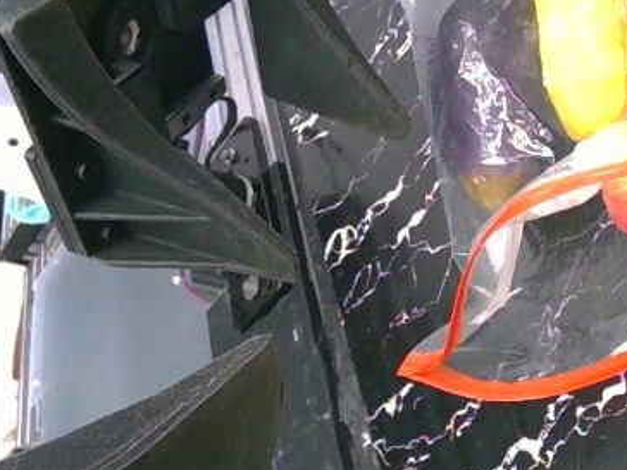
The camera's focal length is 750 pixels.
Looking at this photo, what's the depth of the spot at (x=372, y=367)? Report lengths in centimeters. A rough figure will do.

47 cm

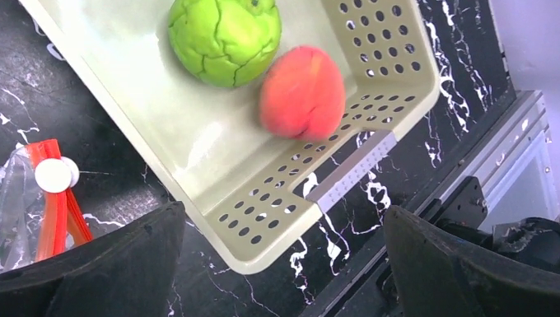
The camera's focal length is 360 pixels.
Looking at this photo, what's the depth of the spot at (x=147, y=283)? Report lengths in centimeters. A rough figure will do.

11 cm

